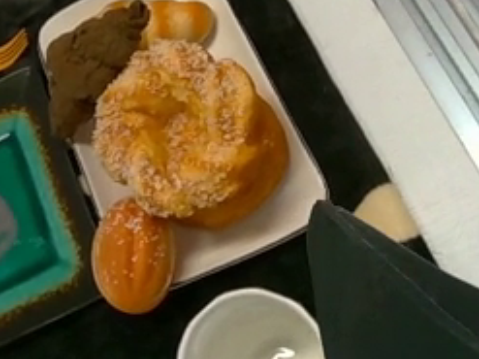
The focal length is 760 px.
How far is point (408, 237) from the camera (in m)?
0.507
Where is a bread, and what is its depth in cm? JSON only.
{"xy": [134, 255], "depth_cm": 49.5}
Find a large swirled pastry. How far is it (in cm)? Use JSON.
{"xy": [187, 130], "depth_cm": 51.0}
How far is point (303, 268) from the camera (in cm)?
52.1
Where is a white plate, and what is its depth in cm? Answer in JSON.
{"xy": [225, 20], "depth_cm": 60.3}
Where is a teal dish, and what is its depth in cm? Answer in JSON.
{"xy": [26, 169], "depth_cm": 61.3}
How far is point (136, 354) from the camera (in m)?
0.529
